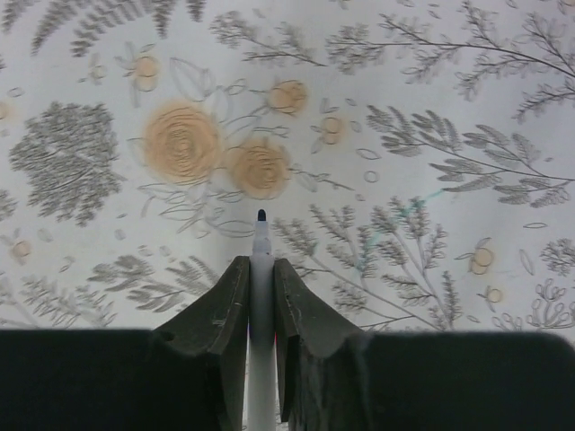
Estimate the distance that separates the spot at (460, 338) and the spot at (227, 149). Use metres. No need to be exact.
Approx. 0.17 metres

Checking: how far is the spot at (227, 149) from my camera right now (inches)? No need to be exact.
Approx. 8 inches

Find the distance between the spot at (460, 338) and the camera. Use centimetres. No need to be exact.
Approx. 4 centimetres

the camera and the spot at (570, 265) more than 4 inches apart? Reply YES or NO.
YES

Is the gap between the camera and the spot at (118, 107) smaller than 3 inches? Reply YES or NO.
NO

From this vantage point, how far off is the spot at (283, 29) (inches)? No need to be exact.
Approx. 8 inches

